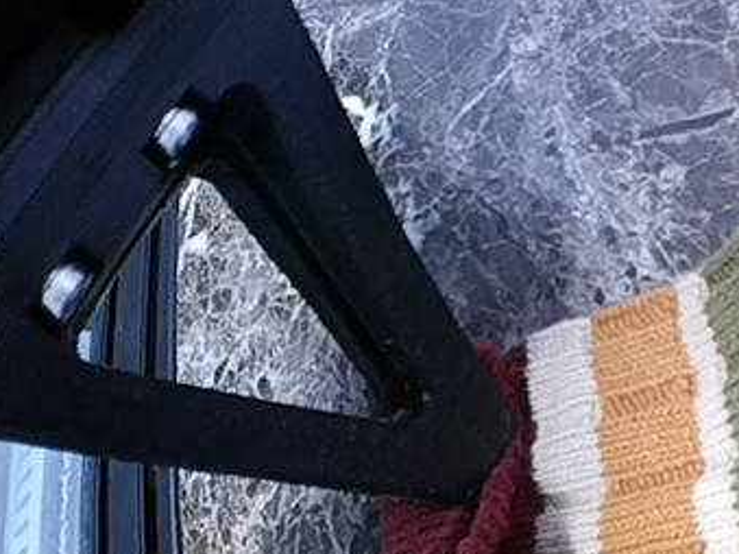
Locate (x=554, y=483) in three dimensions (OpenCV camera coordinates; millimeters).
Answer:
(26, 29, 99)

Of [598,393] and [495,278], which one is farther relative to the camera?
[495,278]

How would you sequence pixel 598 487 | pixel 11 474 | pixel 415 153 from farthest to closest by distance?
pixel 11 474 > pixel 415 153 > pixel 598 487

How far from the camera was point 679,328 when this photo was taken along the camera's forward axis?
0.312ft

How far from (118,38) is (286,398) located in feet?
0.332

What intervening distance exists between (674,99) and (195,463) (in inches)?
3.60

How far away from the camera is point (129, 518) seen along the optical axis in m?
0.194

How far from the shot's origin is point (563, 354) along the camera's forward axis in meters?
0.107

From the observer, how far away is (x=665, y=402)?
0.092m

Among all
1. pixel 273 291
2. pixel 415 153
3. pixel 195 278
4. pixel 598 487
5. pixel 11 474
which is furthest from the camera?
pixel 11 474

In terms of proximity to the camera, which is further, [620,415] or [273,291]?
[273,291]

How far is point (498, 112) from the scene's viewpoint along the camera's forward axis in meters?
0.144

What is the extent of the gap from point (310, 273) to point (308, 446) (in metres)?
0.029

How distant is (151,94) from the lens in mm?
75

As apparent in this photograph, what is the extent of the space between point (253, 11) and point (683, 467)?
0.076 metres

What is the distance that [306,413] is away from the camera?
89 millimetres

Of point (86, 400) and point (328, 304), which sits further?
point (328, 304)

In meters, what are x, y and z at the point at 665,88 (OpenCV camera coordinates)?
(0.049, -0.032, 0.115)

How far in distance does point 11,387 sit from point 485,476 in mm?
64

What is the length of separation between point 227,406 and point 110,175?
0.094 feet

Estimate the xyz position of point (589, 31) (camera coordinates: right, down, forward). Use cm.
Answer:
(4.2, -4.7, 13.4)

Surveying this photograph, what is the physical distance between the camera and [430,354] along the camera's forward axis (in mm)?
98

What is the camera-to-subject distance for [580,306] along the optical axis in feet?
0.370
